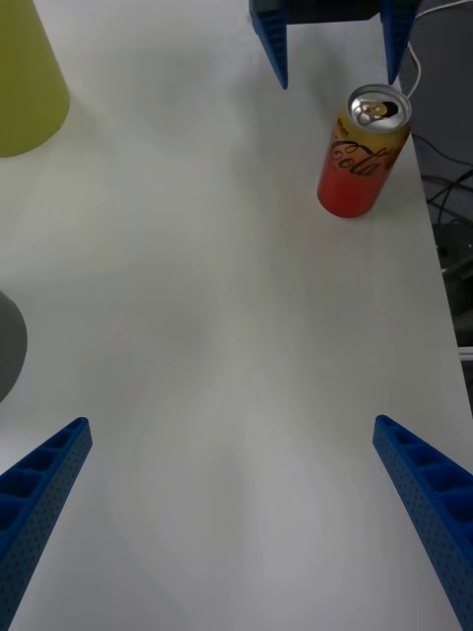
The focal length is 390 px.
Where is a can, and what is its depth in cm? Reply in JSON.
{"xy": [365, 139], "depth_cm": 31.0}
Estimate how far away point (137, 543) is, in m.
0.328
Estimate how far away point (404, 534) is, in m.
0.316
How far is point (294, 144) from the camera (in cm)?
44.7
